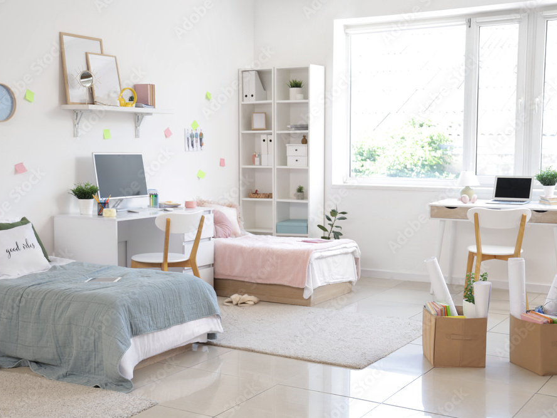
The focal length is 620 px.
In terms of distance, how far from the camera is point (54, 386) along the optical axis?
114 inches

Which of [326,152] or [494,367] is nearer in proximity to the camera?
[494,367]

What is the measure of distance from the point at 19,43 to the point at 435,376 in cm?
313

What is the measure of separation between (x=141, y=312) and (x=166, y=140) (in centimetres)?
231

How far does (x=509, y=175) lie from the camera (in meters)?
5.37

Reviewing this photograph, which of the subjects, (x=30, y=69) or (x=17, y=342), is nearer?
(x=17, y=342)

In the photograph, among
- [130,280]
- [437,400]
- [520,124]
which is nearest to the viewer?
[437,400]

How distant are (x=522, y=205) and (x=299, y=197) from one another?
203 cm

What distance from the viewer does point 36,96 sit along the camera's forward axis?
398 cm

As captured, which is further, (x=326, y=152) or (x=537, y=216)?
(x=326, y=152)

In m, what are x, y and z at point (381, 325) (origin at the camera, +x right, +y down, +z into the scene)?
(0.67, 0.75, 4.02)

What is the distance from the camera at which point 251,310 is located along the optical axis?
4432 mm

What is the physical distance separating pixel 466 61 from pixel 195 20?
2401mm

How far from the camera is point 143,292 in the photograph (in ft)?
10.4

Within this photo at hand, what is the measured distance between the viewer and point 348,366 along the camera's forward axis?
322cm

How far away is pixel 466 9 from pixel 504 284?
7.72 feet

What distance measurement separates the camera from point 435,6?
210 inches

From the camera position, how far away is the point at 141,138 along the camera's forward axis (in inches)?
191

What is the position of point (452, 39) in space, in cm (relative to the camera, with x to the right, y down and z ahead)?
(155, -151, 555)

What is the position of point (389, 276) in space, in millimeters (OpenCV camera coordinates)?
(1020, 617, 5722)

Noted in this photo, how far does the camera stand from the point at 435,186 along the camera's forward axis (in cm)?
553

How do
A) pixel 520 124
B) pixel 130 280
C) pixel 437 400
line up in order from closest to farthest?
1. pixel 437 400
2. pixel 130 280
3. pixel 520 124

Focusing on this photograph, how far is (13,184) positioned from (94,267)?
0.77 meters
